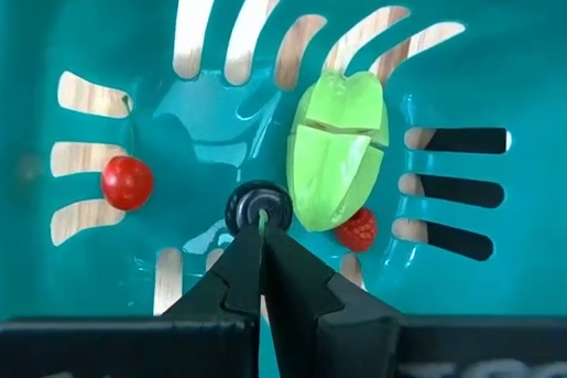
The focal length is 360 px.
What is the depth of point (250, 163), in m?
0.19
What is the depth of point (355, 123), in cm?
15.7
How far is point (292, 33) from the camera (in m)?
0.17
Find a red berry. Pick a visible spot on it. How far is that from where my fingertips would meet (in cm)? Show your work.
Where the fingertips would meet: pixel (267, 245), depth: about 11.0 cm
Red berry: pixel (128, 177), depth: about 16.3 cm
Forward = object depth - fingertip depth = 16.3 - 11.0 = 5.3 cm
Right of the fingertips: about -5.9 cm
Down from the fingertips: about -2.1 cm
Distance = sqrt(forward^2 + right^2 + down^2) = sqrt(5.3^2 + (-5.9)^2 + (-2.1)^2) = 8.2 cm
